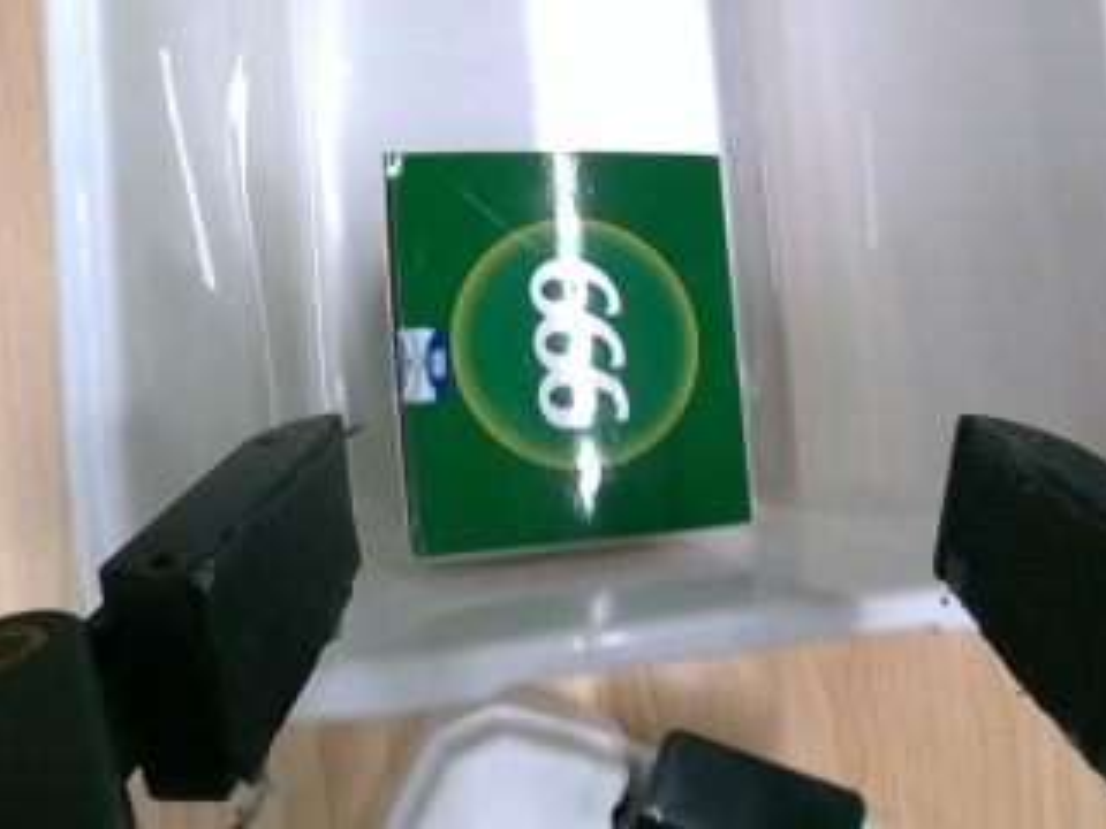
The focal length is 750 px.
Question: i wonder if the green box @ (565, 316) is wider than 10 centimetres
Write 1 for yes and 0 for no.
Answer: 0

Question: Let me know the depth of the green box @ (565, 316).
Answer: Approximately 0.159 metres.

